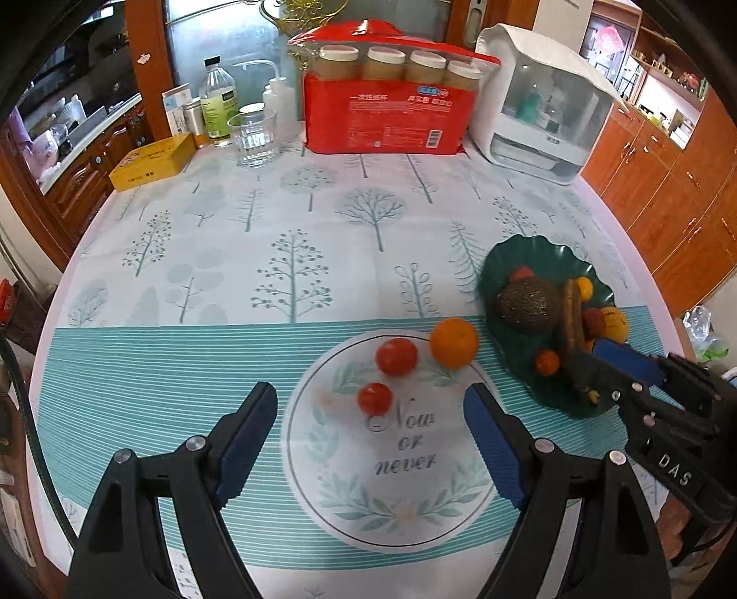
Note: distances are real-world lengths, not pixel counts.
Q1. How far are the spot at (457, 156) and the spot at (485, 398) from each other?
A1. 0.504 m

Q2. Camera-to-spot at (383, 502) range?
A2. 0.191 m

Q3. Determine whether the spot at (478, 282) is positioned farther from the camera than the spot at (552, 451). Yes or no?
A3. yes

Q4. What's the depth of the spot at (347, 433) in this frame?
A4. 0.219 m

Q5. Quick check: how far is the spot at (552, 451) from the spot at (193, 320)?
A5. 0.309 m

